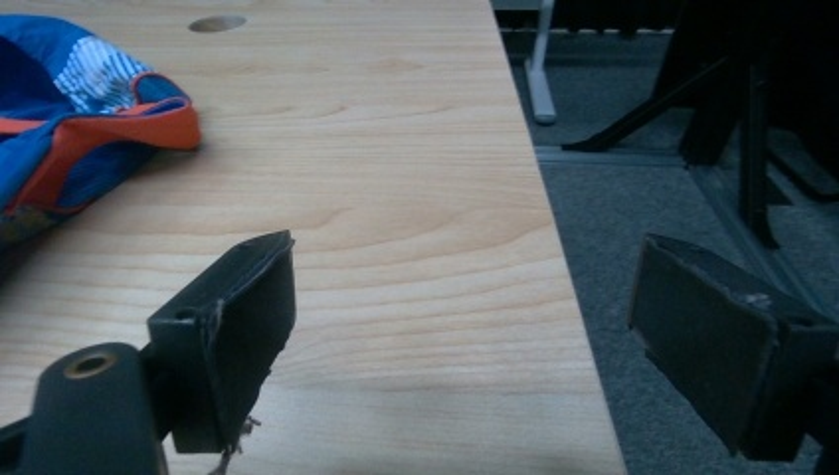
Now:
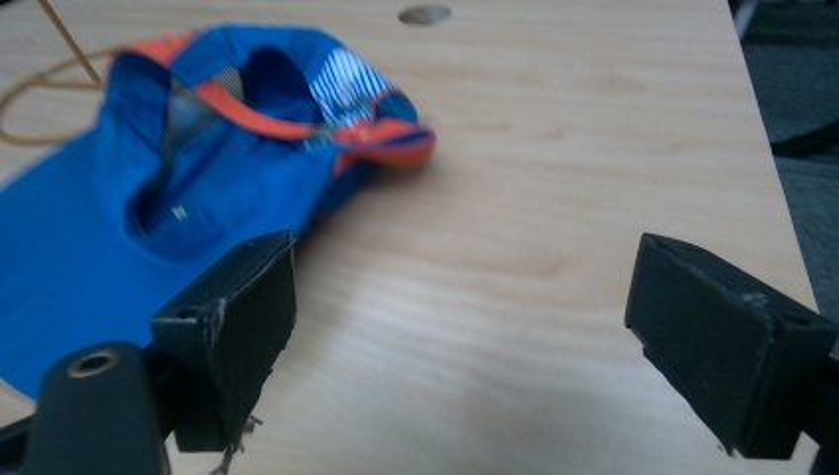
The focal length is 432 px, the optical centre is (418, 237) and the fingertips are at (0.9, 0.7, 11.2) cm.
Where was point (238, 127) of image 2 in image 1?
out of view
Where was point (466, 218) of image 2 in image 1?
[240, 190]
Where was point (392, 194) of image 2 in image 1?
[161, 180]
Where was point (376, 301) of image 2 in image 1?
[128, 284]
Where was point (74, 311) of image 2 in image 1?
out of view
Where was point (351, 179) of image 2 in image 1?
[109, 169]
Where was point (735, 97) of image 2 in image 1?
[494, 65]
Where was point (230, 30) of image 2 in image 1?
out of view
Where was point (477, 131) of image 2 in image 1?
[261, 115]
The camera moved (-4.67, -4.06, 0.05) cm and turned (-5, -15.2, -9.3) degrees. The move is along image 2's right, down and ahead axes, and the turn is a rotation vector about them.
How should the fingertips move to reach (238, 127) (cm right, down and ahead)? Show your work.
In image 1: out of view, so can't triangulate
Depth by eye ≈ 25.9 cm
Right of the camera = (x - centre x) · depth / focal length = (238 - 418) · 25.9 / 432 = -10.8 cm
Down from the camera = (y - centre y) · depth / focal length = (127 - 237) · 25.9 / 432 = -6.6 cm
Offset = (right, down, depth) - fingertips = (-10.8, -6.6, 25.9) - (0.9, 0.7, 11.2) = (-11.7, -7.3, 14.7) cm
Would the fingertips close on that exact spot? no
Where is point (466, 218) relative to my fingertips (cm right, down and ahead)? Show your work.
In image 1: (240, 190)
Lens distortion: small
With the camera's turn undone = (240, 190) rotated by (5, 15.2, 9.3) degrees = (374, 138)
Disparity in x = 374 - 466 = -92 px
Pixels from centre = 374 - 418 = -44 px
Depth = (focal length · move right - pixels from centre · move ahead) / disparity = (432 · (-4.67) - (-44) · 0.05) / (-92) = (-2017.44 - (-2.2)) / (-92) = -2015.24 / (-92) = 21.9 cm
Right of the camera = (x - centre x) · depth / focal length = (466 - 418) · 21.9 / 432 = 2.4 cm
Down from the camera = (y - centre y) · depth / focal length = (218 - 237) · 21.9 / 432 = -1.0 cm
Offset = (right, down, depth) - fingertips = (2.4, -1.0, 21.9) - (0.9, 0.7, 11.2) = (1.5, -1.7, 10.7) cm
Would the fingertips close on that exact spot? no
